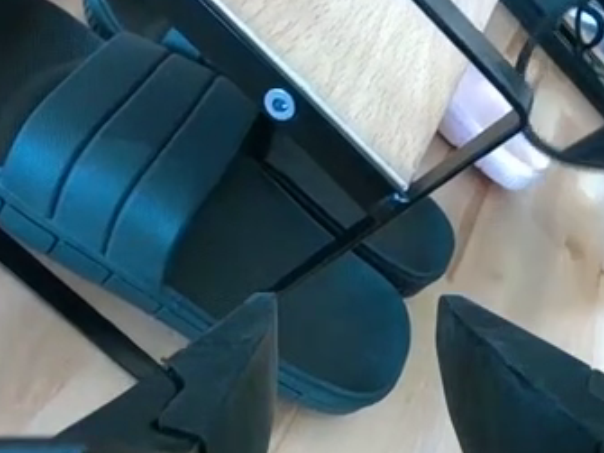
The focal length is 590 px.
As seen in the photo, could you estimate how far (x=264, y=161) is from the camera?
28.3cm

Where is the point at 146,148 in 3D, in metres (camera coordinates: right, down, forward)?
(-0.060, -0.030, 0.225)

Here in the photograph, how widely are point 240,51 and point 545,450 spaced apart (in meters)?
0.114

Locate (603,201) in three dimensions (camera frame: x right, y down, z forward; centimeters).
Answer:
(31.3, -2.6, 60.1)

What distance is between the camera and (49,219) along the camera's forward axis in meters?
0.217

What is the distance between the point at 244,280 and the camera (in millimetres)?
247

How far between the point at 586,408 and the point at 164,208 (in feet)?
0.582

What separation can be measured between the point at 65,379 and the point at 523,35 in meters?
0.638

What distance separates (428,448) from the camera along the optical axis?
11.64 inches

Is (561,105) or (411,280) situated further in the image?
(561,105)

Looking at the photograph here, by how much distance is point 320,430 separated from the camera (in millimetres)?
266

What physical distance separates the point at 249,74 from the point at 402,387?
0.207 meters

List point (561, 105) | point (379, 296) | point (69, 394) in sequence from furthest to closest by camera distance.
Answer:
point (561, 105), point (379, 296), point (69, 394)

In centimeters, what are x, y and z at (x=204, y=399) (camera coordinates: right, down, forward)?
(-1.1, 2.0, 6.6)

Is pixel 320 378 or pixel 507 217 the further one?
pixel 507 217

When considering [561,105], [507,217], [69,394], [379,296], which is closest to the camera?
[69,394]

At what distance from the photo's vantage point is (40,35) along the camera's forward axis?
25.5 centimetres

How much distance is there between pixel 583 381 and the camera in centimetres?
7.0

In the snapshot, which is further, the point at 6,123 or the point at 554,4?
the point at 554,4

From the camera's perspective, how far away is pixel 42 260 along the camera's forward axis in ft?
0.759

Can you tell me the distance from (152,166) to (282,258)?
0.073 meters

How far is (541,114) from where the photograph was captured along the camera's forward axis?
61.2 centimetres

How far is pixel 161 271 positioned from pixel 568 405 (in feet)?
0.585
